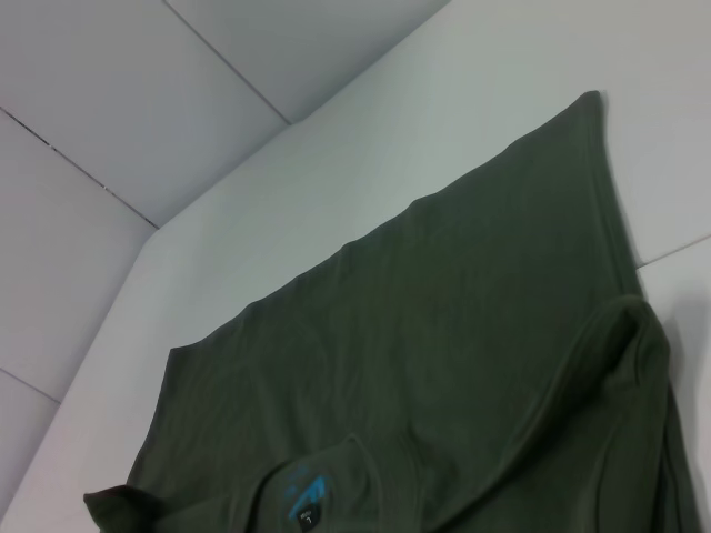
1. Estimate the distance from the camera to the point at (316, 232). No need to be exact. Write numbers in words.
Twenty-eight inches
2. the depth at the point at (442, 402)? No need to be exact. Write numbers in words.
Sixteen inches
3. How much distance separates the camera from the point at (328, 113)? No need to be exact. Write numbers in words.
Thirty-seven inches
